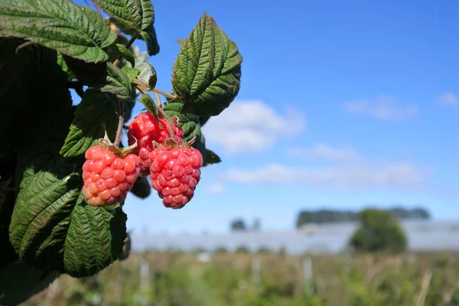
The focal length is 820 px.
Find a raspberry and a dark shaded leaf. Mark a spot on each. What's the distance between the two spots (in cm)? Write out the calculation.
Raspberry: pixel (149, 135), depth ≈ 31.1 cm
Dark shaded leaf: pixel (91, 122), depth ≈ 30.9 cm
Gap in the image plane ≈ 2.2 cm
Depth gap = 31.1 − 30.9 = 0.2 cm
Total distance = √(gap in the image plane² + depth gap²) = √(2.2² + 0.2²) = 2.2 cm
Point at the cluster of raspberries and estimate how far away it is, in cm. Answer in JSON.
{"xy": [143, 163], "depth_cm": 31.2}
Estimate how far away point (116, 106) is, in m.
0.316
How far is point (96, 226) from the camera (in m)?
0.325
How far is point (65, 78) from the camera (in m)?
0.343
